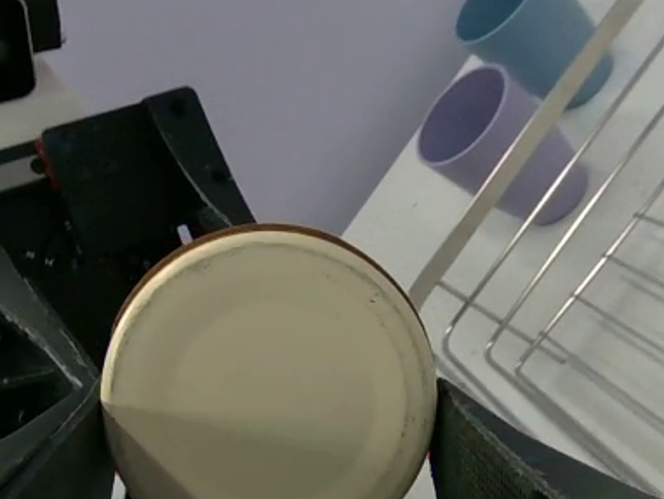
From where the camera stands, is the point at (456,442) or the point at (650,312) closer? Looks like the point at (456,442).
What's the camera depth reading for the point at (157,207)? Close to 9.9 in.
I need to know if the point at (26,411) is closer than 10 in to the camera. yes
Camera-wise, the point at (143,105) or the point at (179,418), which is closer? The point at (179,418) is nearer.
In this photo, does the point at (33,33) lie less than 16 in from the point the shot was taken from? yes
